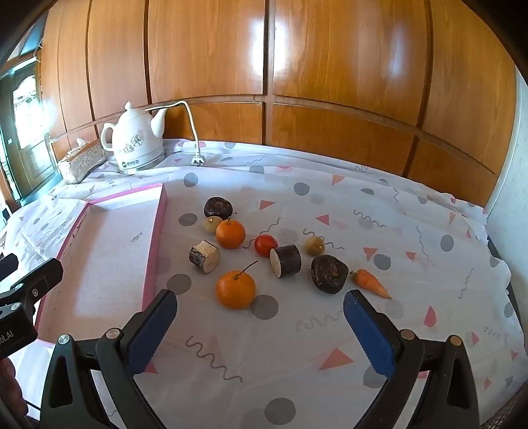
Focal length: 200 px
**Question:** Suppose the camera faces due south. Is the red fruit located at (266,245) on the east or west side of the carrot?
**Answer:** east

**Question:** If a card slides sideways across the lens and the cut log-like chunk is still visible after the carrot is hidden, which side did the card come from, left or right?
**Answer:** right

